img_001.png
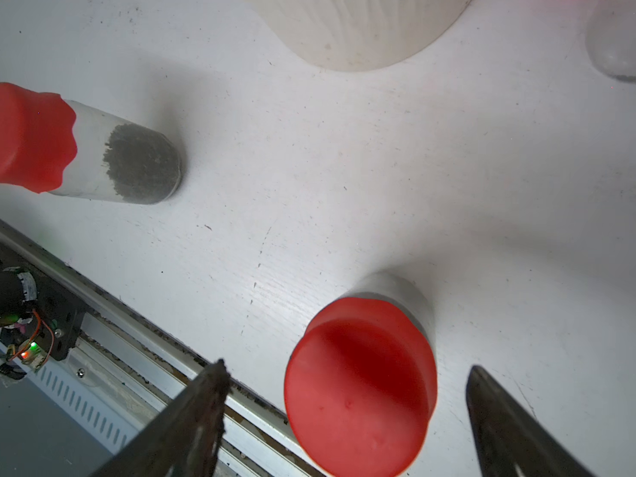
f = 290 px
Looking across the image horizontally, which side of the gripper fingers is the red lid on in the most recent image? Left.
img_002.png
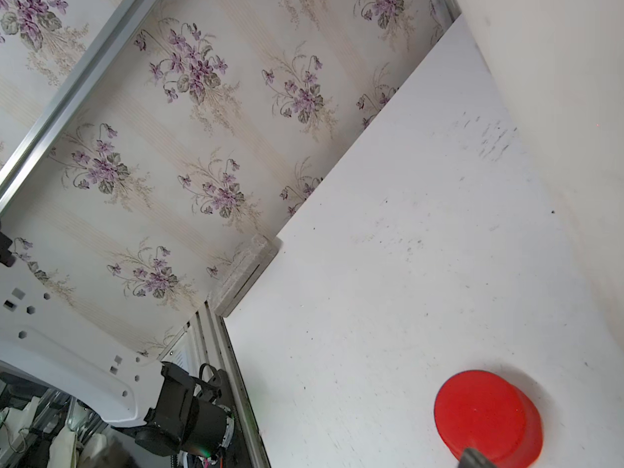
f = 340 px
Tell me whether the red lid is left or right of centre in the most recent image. Right.
